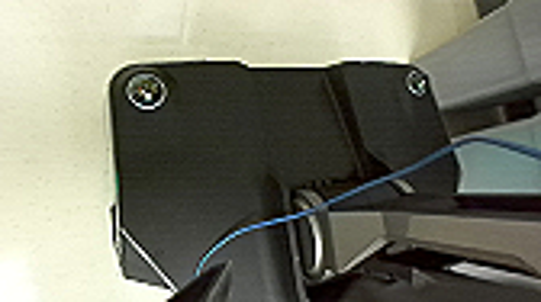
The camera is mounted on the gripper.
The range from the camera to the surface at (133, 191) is 0.40 metres.
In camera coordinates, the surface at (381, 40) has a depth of 1.01 metres.
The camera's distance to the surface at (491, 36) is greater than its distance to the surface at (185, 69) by 0.32 metres.
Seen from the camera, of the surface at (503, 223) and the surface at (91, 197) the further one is the surface at (91, 197).
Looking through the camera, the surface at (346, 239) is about 0.34 metres away.
